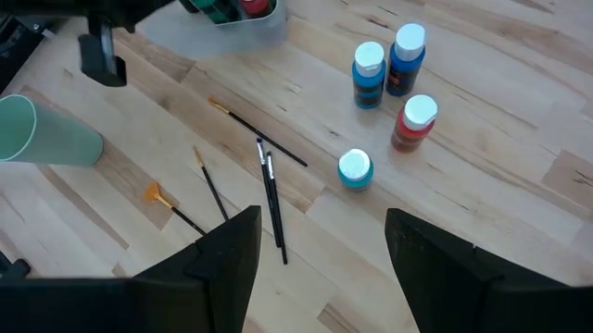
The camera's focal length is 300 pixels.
pixel (379, 184) depth estimate = 352 millimetres
shallower of pixel (368, 70) and pixel (568, 16) = Pixel (368, 70)
range to pixel (109, 147) = 447 millimetres
distance camera to pixel (468, 161) = 335 millimetres
depth to pixel (295, 270) = 355 millimetres
lens-to-pixel (254, 94) distance = 409 millimetres
